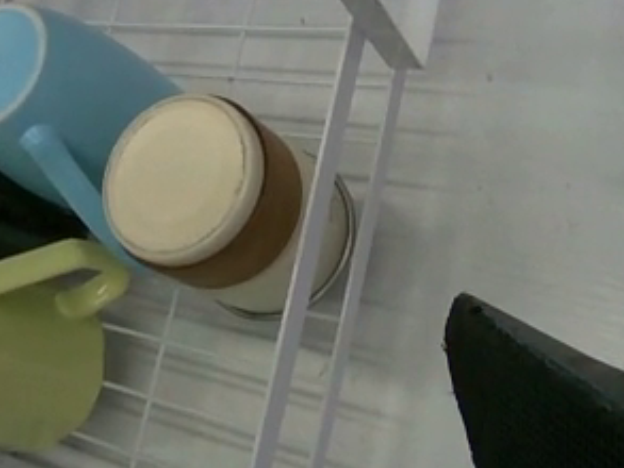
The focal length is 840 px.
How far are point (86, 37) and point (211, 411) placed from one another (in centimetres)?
19.0

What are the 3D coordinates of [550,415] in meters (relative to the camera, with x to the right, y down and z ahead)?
(0.030, 0.023, 0.114)

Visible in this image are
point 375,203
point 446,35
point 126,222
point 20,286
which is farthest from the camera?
point 446,35

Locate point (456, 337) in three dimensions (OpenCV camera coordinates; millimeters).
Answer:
(25, 18, 152)

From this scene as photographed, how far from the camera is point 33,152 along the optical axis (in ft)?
1.04

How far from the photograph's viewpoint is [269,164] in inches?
11.51

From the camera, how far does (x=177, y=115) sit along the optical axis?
30.0 cm

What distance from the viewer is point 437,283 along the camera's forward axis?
15.16 inches

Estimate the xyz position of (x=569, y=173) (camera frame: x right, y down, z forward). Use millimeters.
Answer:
(109, -27, 375)

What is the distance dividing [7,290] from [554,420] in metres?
0.26

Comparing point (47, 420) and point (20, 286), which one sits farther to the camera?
point (47, 420)

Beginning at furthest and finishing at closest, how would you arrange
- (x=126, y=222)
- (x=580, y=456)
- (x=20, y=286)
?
(x=20, y=286) → (x=126, y=222) → (x=580, y=456)

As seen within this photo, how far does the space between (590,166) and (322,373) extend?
149mm

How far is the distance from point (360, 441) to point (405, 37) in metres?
0.18

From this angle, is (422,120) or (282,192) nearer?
(282,192)

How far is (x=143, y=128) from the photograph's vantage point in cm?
30.5

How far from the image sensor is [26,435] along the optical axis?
0.36 meters

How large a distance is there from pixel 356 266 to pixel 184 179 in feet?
0.30

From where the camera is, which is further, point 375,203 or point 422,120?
point 422,120

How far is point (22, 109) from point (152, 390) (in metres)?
0.17

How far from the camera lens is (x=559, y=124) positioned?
0.38 metres

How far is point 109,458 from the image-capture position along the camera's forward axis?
427 mm

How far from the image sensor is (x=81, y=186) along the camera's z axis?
1.065ft
